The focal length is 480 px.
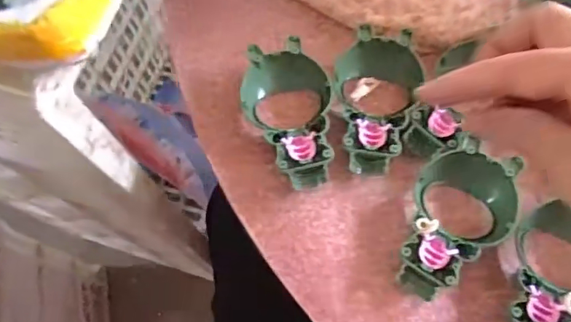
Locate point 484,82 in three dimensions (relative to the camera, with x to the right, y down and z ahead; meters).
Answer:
(0.083, -0.033, 0.198)

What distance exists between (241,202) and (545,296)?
19.0 centimetres

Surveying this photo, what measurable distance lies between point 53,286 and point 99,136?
2.078 ft

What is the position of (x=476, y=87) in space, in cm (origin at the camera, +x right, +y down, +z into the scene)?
(8.1, -3.1, 20.0)

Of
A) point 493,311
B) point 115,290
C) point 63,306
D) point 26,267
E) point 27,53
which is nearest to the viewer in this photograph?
point 27,53

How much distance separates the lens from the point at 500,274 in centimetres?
29.0

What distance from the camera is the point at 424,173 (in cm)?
29.8

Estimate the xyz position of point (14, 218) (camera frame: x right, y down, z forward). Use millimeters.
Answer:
(-497, 105, 889)

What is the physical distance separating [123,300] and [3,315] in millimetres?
415

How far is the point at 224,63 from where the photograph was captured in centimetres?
35.1

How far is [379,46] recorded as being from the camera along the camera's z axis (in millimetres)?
331

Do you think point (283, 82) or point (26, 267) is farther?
point (26, 267)

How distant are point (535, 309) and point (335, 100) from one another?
17.7 cm

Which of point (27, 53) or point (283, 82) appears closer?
point (27, 53)

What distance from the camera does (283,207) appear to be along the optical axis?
310 millimetres

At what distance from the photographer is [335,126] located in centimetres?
32.2

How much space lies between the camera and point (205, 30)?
36.1cm

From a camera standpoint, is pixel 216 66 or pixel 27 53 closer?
pixel 27 53

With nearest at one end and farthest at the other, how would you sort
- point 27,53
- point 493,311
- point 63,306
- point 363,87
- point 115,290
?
point 27,53
point 493,311
point 363,87
point 63,306
point 115,290

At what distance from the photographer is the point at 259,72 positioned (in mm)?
326

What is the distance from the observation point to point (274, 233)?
30.3 centimetres

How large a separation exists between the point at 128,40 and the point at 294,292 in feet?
1.160

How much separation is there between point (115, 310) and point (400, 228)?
89.5cm
